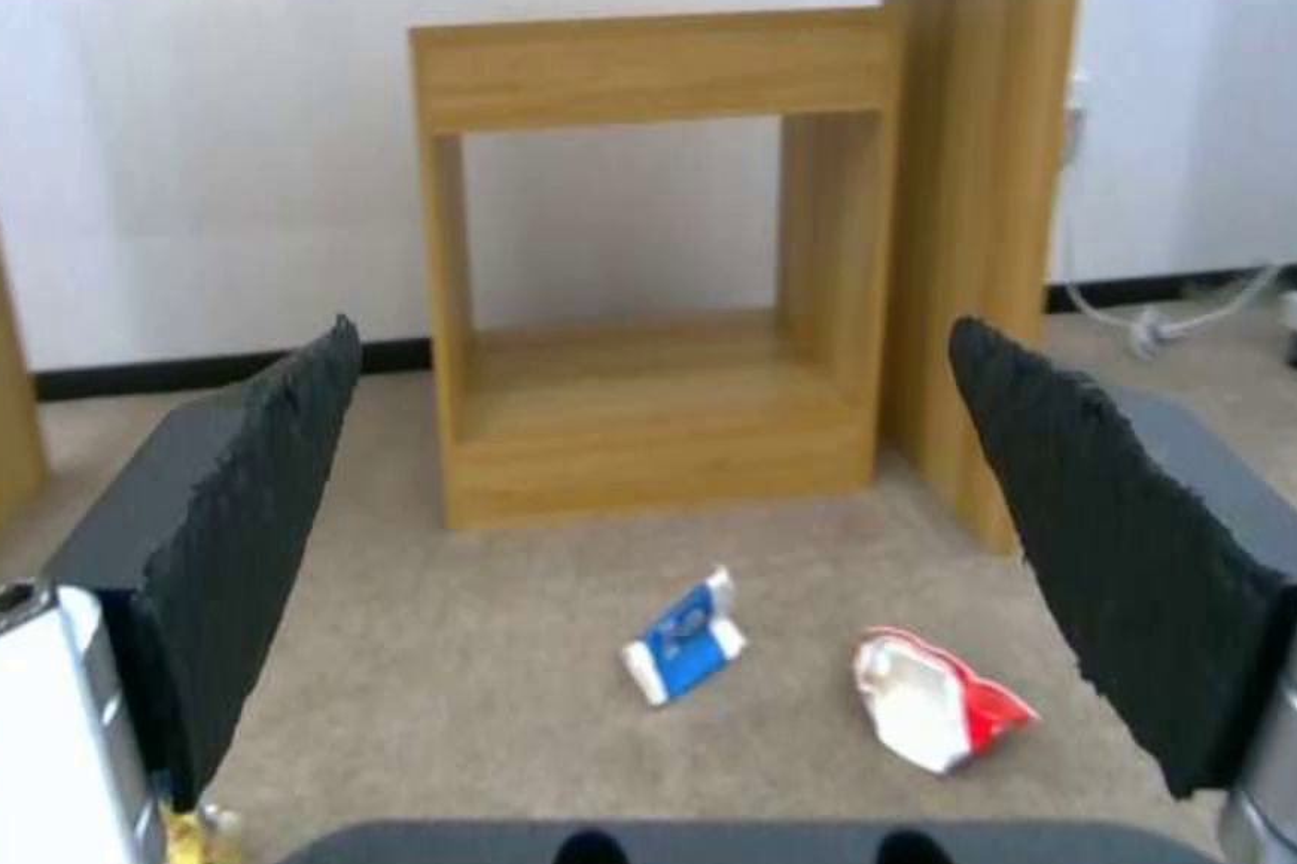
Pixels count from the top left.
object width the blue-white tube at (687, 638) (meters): 0.08
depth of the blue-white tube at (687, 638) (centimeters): 71
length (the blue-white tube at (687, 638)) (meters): 0.11
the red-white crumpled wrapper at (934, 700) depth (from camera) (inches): 24
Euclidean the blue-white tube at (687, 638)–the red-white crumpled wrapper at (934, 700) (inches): 9
